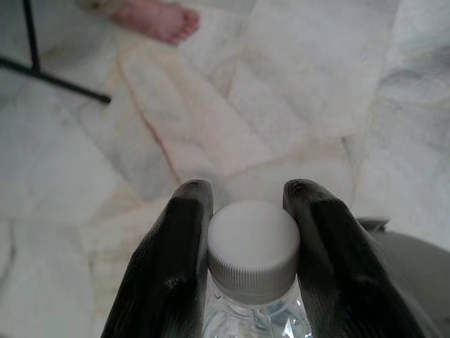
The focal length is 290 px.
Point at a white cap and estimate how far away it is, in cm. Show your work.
Location: (253, 246)
Edges: (254, 201), (254, 305)
Size in the image = 305 - 201 = 104 px
Real size: about 3.0 cm
Depth = focal length * real size / size in the image = 290 * 3.0 / 104 = 8.4 cm
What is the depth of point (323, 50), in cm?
67.2
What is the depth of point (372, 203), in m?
0.604
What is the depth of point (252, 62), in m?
0.689
